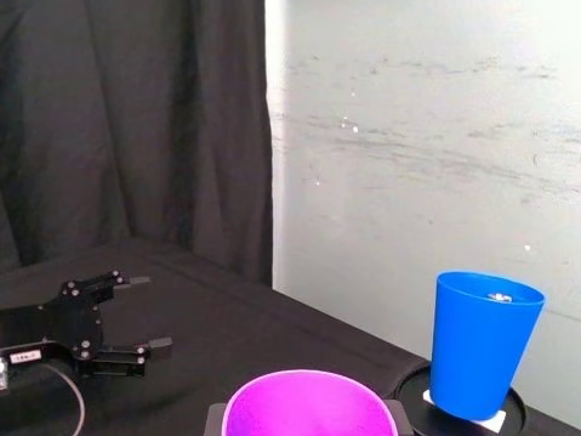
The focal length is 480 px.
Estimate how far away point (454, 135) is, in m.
0.728
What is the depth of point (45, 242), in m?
0.809
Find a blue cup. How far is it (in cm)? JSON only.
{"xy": [486, 313], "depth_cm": 27.0}
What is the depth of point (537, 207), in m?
0.674
